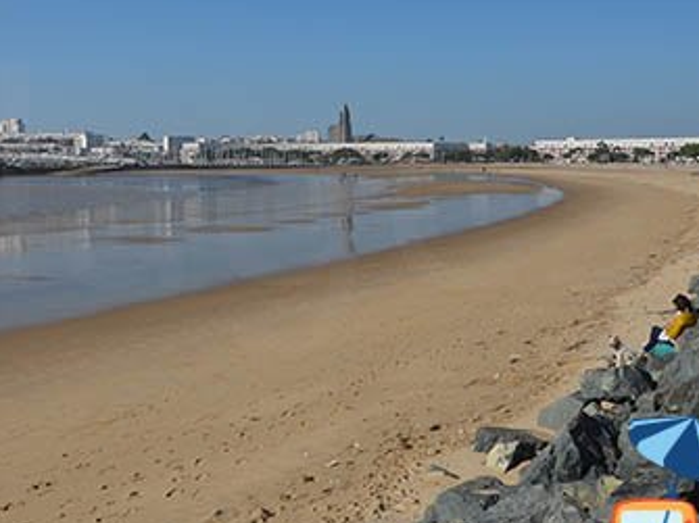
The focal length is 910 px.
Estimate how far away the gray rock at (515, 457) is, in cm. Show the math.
Opposite edges: (488, 469), (534, 443)
Actual size ≈ 33.9 cm
Apparent size = √((534 − 488)² + (469 − 443)²) = 53 px
Distance = focal length × actual size / apparent size = 910 × 33.9 / 53 = 582.1 cm
